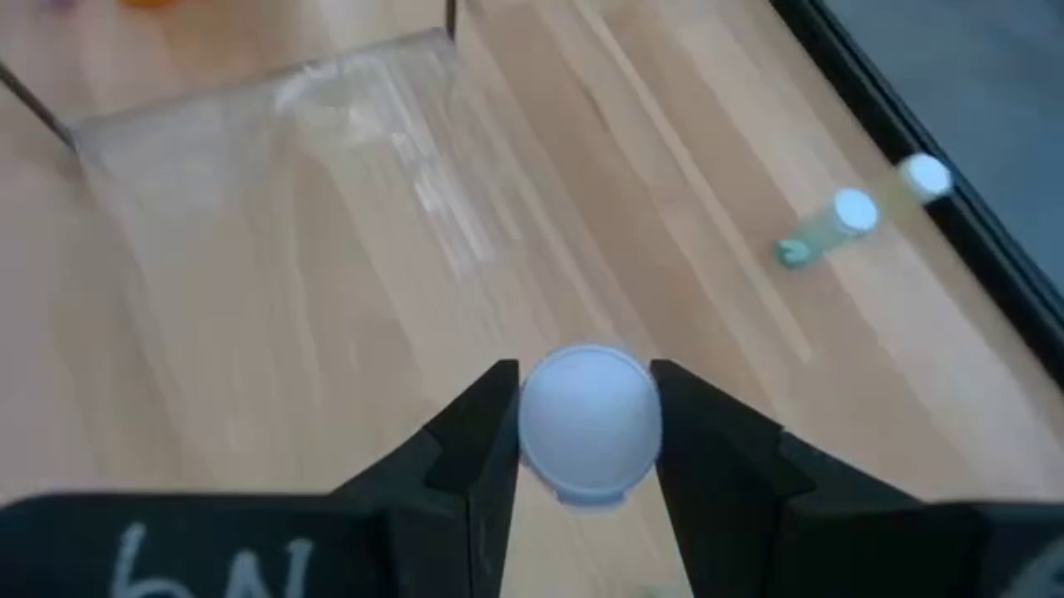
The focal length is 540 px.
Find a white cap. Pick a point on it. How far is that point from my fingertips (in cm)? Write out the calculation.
Where the fingertips would meet: pixel (583, 388), depth ~ 10.9 cm
White cap: pixel (589, 407), depth ~ 9.5 cm
Forward = object depth - fingertip depth = 9.5 - 10.9 = -1.4 cm
Right of the fingertips ~ 0.0 cm
Down from the fingertips ~ 0.1 cm
Distance = sqrt(forward**2 + right**2 + down**2) = sqrt((-1.4)**2 + 0.0**2 + 0.1**2) = 1.4 cm
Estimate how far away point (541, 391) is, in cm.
9.6
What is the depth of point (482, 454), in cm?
7.0
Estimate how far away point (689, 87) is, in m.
0.393
